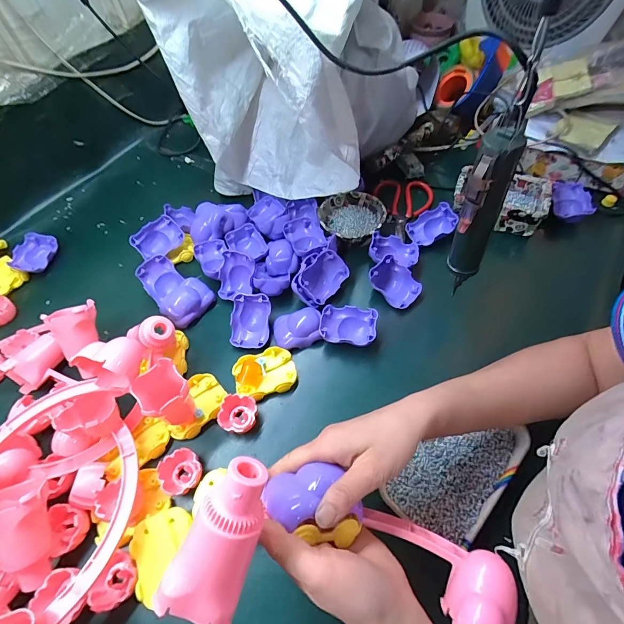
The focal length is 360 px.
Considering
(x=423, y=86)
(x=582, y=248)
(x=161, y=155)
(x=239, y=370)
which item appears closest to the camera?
(x=239, y=370)

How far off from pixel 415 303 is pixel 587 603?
1.313 feet

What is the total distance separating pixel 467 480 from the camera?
404 mm

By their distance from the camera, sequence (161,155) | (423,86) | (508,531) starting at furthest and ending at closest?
(161,155)
(423,86)
(508,531)

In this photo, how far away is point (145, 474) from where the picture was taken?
438 millimetres

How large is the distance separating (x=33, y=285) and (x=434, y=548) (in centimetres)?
74.2

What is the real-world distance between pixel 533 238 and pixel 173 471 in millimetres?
672

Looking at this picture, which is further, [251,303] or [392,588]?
[251,303]

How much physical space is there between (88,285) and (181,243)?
182mm

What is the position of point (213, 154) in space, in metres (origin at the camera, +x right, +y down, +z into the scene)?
(-0.167, -0.267, 0.608)

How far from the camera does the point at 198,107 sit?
55.2 cm

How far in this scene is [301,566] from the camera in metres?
0.25

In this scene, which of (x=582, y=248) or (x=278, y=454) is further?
(x=582, y=248)

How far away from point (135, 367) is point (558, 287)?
65.6cm

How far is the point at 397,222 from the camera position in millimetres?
658

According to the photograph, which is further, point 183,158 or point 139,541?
point 183,158

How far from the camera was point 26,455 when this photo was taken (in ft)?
1.37

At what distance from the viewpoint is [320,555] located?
0.25m

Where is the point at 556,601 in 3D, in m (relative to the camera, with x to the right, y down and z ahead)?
(0.160, 0.189, 0.234)

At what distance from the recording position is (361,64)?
63.1 centimetres

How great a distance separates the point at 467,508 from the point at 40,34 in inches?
40.29

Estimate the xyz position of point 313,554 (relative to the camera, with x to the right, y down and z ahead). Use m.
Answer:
(0.001, 0.170, 0.252)

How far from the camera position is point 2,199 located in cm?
73.0
